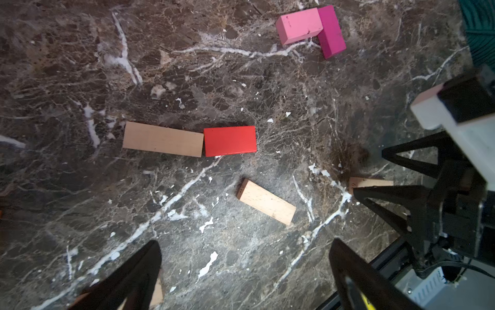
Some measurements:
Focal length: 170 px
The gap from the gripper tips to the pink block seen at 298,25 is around 25.3 centimetres.
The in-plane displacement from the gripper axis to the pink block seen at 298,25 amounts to 7.3 centimetres right and 12.3 centimetres up.
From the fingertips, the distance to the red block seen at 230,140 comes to 12.0 centimetres.
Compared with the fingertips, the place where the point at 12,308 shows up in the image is lower.
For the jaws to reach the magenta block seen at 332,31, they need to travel 12.6 centimetres right, 11.7 centimetres up and 22.5 centimetres forward.
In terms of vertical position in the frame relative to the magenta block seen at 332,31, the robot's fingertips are further down.
